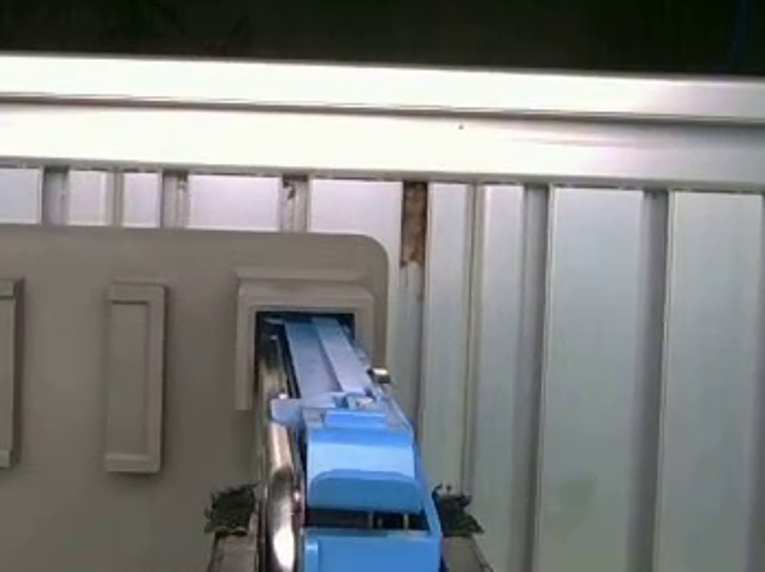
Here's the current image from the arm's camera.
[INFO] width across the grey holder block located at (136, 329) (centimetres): 2
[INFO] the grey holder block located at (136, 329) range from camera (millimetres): 272
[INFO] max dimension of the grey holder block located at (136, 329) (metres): 0.06
